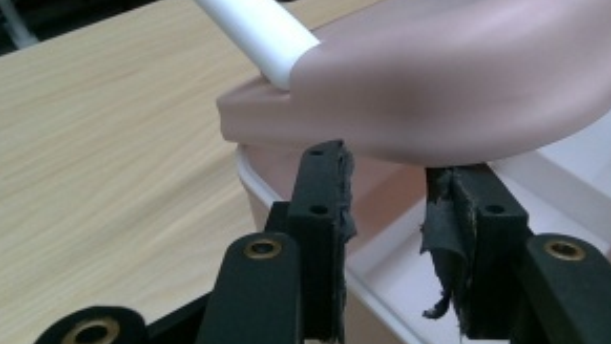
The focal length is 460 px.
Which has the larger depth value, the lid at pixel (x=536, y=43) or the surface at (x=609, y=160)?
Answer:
the surface at (x=609, y=160)
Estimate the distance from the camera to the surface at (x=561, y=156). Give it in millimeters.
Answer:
approx. 226 millimetres
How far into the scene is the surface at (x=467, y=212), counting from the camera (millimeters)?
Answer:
approx. 78 millimetres
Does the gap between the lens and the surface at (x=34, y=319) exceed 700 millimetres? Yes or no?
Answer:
no
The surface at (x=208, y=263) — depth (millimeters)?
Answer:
approx. 317 millimetres
